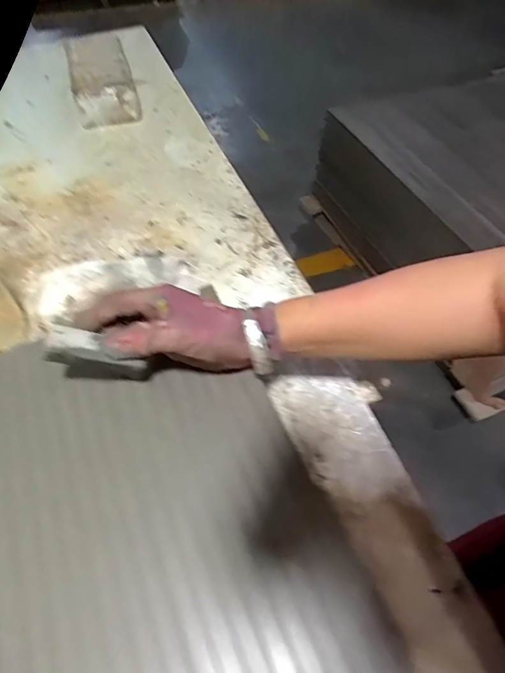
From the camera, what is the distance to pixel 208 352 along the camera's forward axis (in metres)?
0.340

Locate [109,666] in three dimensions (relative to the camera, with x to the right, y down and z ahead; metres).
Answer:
(-0.089, 0.204, 0.271)

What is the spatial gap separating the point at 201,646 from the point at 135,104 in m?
0.812

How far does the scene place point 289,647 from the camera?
10.81 inches

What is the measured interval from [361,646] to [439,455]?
126.7 cm

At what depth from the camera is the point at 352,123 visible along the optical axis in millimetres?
1707

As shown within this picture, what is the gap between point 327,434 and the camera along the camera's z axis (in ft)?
1.386

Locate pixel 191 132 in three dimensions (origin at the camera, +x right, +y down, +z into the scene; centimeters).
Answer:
(-10.7, -35.8, 76.9)

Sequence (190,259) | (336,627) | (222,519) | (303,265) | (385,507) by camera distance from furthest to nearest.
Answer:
(303,265) → (190,259) → (385,507) → (222,519) → (336,627)

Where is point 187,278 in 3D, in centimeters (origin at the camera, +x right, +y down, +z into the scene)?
(-7.3, -6.5, 49.2)

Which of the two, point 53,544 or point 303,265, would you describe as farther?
point 303,265

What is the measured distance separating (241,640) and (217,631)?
0.017 meters

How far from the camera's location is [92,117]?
762 millimetres

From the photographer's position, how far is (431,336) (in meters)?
0.351

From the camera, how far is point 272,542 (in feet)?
1.022

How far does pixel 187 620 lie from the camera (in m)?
0.284

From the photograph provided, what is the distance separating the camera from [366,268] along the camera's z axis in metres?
1.839

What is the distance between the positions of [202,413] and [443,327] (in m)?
0.206

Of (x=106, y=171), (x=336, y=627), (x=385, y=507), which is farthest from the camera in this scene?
(x=106, y=171)

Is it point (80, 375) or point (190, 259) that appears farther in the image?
point (190, 259)

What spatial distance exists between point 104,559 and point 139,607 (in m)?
0.040

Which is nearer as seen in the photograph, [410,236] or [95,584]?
[95,584]

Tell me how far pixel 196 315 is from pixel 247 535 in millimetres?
165
